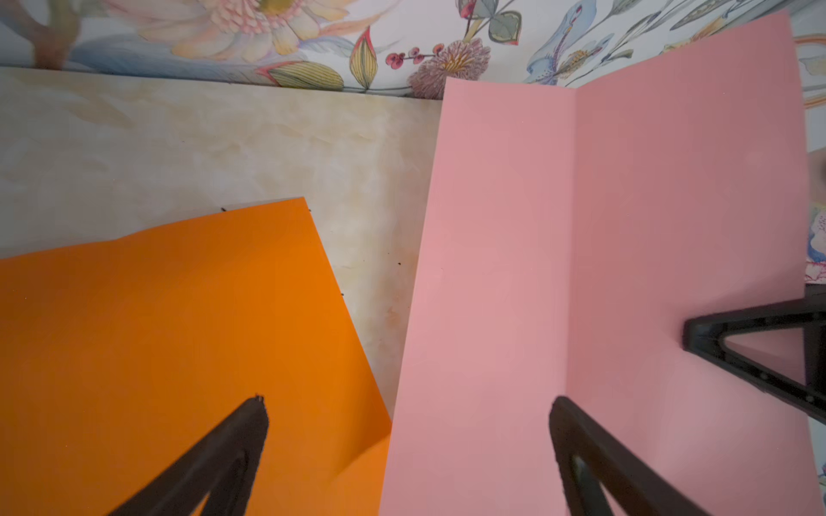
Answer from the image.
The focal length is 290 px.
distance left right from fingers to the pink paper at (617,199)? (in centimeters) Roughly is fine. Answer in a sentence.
To line the gripper up with the pink paper at (617,199), it needs to move 13 centimeters to the right.
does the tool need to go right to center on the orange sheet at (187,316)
no
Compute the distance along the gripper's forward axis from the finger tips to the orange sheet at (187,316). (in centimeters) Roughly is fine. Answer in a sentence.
Along the tool axis, the orange sheet at (187,316) sits beyond the tool tip by 7 centimeters.
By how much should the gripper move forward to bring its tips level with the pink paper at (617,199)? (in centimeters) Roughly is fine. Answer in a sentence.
For the fingertips to be even with the pink paper at (617,199), the arm must advance 12 centimeters.
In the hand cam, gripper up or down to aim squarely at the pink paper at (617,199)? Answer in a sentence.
For pointing at the pink paper at (617,199), the required shift in the wrist image is up.
